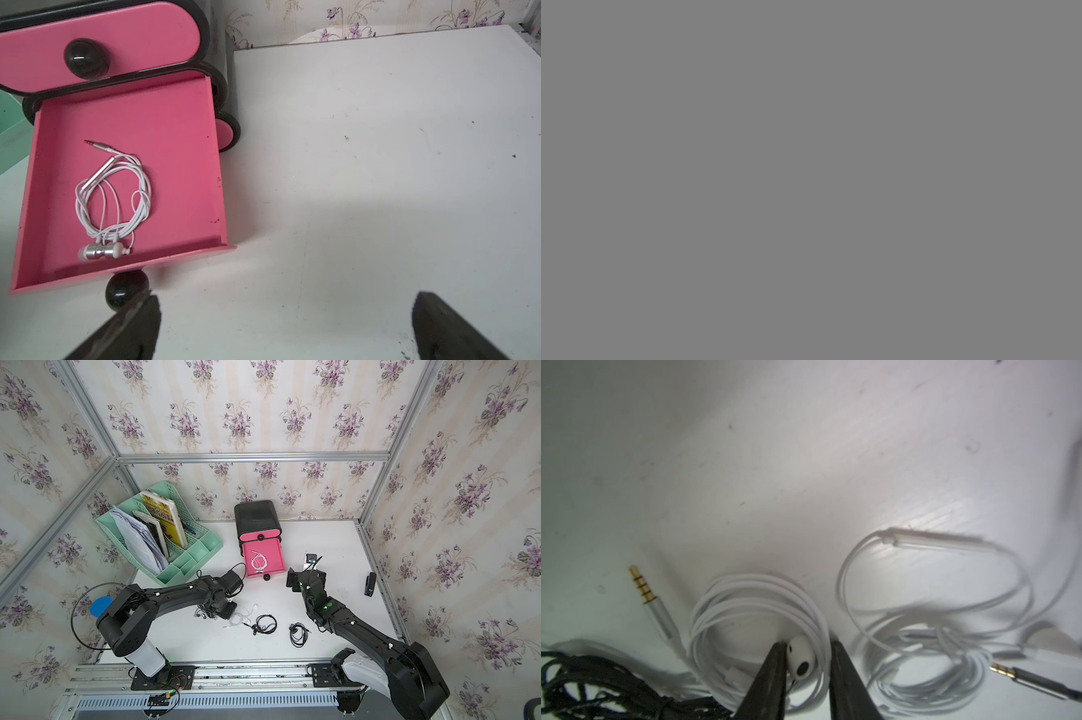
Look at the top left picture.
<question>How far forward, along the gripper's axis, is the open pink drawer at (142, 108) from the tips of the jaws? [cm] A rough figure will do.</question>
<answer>Approx. 21 centimetres.</answer>
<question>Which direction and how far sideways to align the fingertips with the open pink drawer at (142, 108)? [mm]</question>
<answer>Something like 148 millimetres left.</answer>
